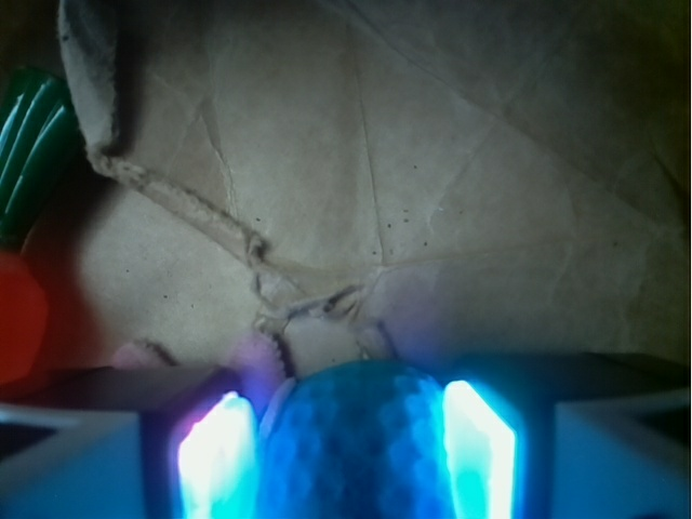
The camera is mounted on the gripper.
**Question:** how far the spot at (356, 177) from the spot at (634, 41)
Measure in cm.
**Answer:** 6.3

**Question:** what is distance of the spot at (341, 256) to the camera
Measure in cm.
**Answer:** 6.7

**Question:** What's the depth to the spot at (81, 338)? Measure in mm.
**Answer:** 69

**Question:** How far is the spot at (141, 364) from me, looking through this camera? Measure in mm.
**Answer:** 67

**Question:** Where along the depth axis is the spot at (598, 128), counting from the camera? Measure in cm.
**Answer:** 6.5

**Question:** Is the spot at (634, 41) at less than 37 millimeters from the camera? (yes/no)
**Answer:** no

